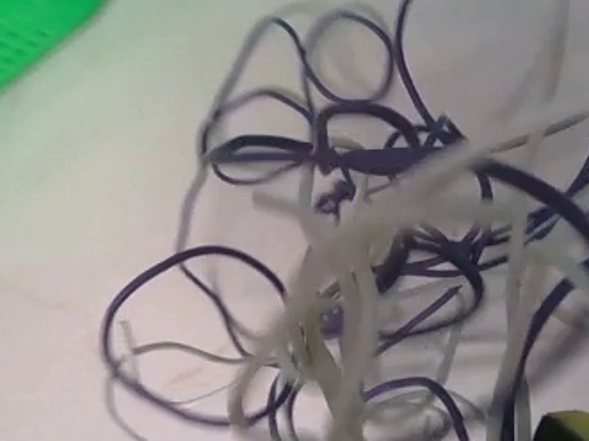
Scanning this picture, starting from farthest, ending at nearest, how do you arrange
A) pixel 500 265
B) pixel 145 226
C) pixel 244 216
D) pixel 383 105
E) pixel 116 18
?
pixel 116 18
pixel 145 226
pixel 244 216
pixel 383 105
pixel 500 265

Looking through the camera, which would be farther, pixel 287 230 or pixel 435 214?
pixel 287 230

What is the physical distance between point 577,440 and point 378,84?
0.445ft

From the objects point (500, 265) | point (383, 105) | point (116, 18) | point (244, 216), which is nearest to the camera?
point (500, 265)

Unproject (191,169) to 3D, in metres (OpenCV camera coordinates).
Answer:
(-0.036, -0.017, 0.237)

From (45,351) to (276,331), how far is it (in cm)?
10.7

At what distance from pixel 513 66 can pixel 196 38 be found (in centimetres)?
11.2

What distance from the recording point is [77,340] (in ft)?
0.844

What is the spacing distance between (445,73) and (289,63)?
0.171 feet

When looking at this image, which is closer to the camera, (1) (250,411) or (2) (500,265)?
(2) (500,265)

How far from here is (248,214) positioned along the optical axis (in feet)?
0.732

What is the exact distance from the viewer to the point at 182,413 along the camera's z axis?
0.227 meters

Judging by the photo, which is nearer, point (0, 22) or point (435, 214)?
point (435, 214)

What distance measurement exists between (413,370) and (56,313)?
0.145m

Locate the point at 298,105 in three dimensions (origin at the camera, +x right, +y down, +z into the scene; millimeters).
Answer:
(1, -36, 217)

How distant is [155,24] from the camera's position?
10.05 inches

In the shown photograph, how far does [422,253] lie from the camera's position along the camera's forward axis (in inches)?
7.50

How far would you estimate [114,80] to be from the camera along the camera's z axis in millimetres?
263

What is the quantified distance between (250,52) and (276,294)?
0.080m

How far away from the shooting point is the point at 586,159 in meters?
0.173

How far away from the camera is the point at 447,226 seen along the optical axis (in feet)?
0.613

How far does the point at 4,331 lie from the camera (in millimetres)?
280

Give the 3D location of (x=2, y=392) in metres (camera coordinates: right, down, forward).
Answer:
(-0.118, 0.069, 0.276)
